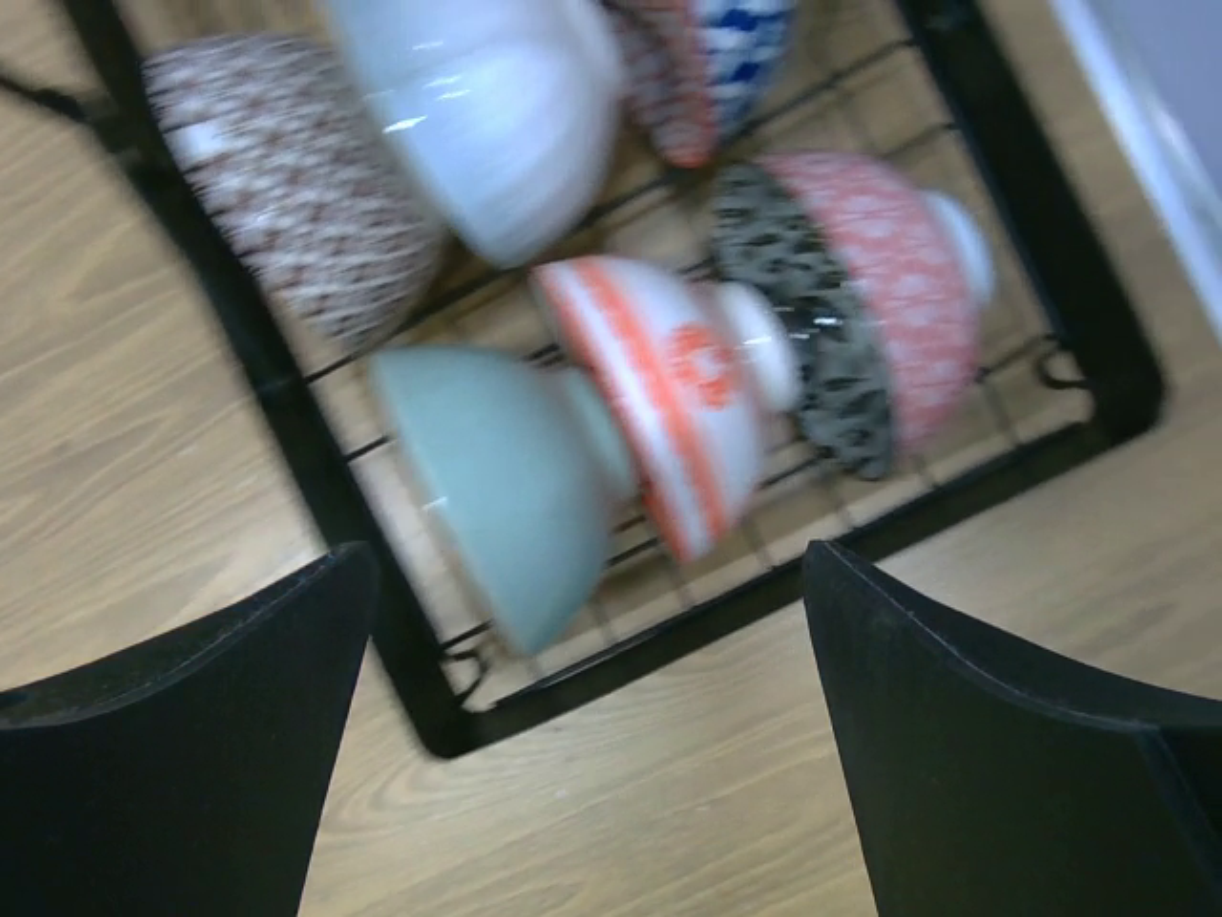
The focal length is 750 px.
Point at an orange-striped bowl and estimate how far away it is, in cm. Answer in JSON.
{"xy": [659, 392], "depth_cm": 20.8}
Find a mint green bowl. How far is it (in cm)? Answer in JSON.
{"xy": [497, 478], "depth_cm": 21.5}
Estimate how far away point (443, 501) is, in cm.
20.7
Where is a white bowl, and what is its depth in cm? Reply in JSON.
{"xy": [487, 115], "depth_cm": 21.3}
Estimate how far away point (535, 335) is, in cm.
32.8
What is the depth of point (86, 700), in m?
0.076
